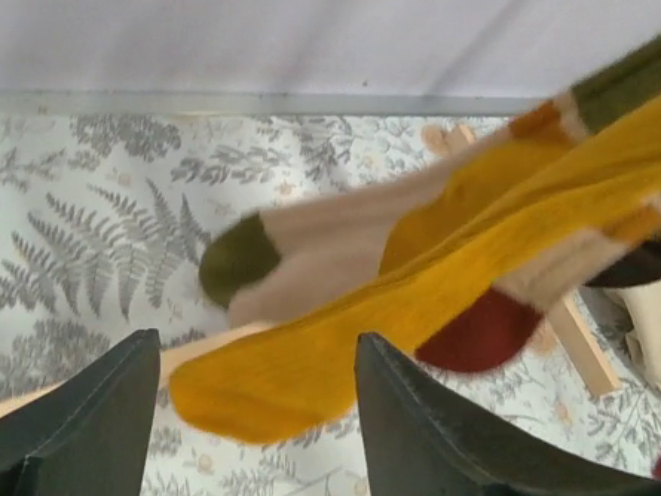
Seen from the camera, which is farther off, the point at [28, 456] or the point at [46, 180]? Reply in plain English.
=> The point at [46, 180] is farther.
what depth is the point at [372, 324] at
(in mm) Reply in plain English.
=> The camera is 211 millimeters from the point at [372, 324].
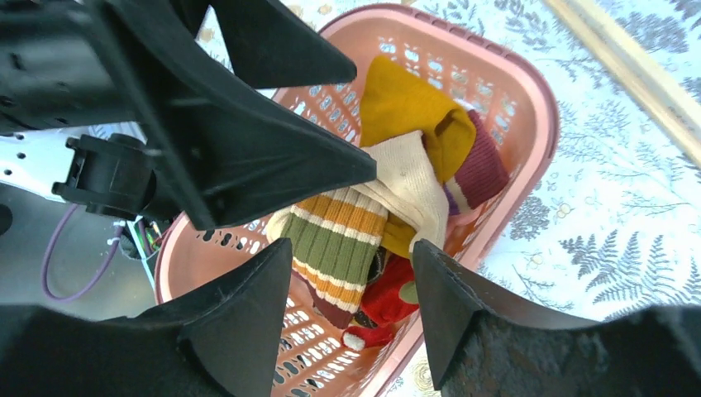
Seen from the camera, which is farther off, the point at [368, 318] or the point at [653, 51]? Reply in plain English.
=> The point at [653, 51] is farther.
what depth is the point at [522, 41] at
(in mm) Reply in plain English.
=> The camera is 418 millimeters from the point at [522, 41].
